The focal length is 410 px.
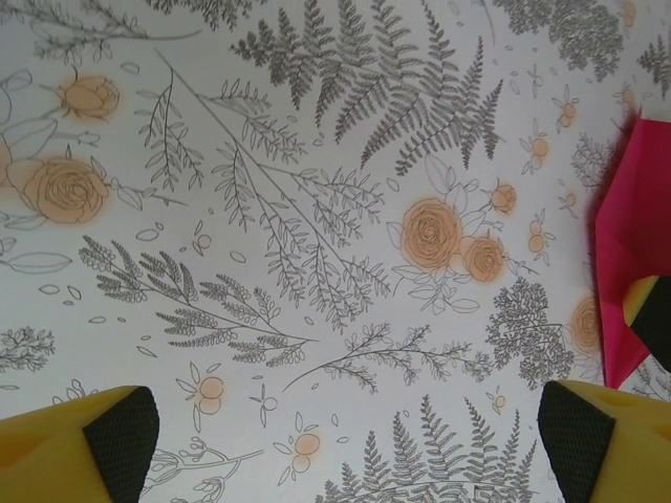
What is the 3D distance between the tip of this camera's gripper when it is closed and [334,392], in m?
0.12

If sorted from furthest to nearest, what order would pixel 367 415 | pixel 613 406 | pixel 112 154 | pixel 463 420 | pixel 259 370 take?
pixel 463 420 → pixel 367 415 → pixel 259 370 → pixel 112 154 → pixel 613 406

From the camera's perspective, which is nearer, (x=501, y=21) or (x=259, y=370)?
(x=259, y=370)

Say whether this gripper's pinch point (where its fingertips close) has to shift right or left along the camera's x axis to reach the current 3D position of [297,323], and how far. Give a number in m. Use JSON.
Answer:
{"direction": "left", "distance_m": 0.023}

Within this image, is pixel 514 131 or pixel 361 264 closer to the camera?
pixel 361 264

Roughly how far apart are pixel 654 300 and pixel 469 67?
0.581 ft

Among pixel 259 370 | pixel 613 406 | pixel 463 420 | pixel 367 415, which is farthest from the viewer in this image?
pixel 463 420

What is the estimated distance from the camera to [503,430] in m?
0.26

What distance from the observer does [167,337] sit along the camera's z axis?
18.0 cm

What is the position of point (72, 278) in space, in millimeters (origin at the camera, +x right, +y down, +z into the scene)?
(-109, 11, 166)

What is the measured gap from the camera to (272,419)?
199 millimetres

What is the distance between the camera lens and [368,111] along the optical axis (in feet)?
0.70

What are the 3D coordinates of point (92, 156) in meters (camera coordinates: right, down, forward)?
(-0.102, -0.039, 0.167)

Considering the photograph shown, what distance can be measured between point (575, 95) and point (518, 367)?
0.18m

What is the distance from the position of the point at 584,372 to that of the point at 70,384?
0.31 m

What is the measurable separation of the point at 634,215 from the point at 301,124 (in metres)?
0.25

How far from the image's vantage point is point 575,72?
269 mm

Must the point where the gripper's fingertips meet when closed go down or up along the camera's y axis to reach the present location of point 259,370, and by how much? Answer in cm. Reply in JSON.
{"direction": "down", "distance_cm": 2.3}

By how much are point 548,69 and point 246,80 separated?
195mm

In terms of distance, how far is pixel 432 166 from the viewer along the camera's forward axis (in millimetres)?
229

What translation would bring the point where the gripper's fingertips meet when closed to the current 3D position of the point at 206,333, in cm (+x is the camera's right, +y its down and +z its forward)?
(-6.3, 0.3, 9.2)

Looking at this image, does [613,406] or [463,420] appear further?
[463,420]

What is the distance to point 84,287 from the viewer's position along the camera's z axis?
0.549 ft

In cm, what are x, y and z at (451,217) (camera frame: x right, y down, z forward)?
(6.5, -2.0, 23.5)

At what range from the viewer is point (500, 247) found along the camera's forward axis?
0.819ft

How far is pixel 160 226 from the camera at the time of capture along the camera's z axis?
178mm

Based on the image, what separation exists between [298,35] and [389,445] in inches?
8.66
